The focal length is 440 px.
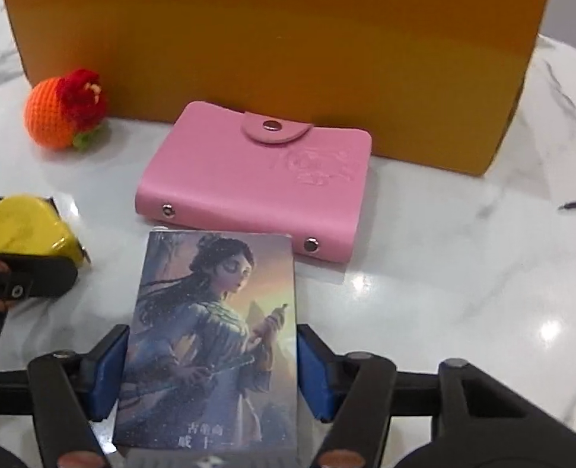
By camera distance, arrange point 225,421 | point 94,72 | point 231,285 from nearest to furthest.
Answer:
point 225,421, point 231,285, point 94,72

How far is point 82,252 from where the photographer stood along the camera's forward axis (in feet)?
0.597

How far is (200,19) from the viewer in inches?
7.87

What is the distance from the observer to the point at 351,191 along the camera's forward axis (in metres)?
0.196

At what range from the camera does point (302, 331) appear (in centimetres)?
13.4

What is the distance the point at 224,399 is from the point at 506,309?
5.45 inches

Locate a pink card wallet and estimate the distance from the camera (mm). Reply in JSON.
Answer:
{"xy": [255, 180], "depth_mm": 200}

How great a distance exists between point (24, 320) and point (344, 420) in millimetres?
155

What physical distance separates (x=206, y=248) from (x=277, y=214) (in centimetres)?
4.8

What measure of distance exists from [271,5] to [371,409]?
0.180 metres

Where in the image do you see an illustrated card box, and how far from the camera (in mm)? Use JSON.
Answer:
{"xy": [212, 338], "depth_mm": 128}

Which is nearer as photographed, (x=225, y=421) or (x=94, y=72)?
(x=225, y=421)

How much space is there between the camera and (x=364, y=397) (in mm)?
82

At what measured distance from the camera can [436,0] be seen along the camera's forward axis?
0.170m

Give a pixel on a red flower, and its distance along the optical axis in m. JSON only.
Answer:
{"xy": [66, 107], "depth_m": 0.210}

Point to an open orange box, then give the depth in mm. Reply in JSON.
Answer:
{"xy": [268, 30], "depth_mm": 199}

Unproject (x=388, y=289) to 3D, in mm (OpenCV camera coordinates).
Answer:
(45, 24, 191)

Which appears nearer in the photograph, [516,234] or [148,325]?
[148,325]

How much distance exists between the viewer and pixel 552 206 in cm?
23.2

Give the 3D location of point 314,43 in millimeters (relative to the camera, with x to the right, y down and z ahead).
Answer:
(15, -91, 201)

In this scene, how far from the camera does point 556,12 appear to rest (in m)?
1.095
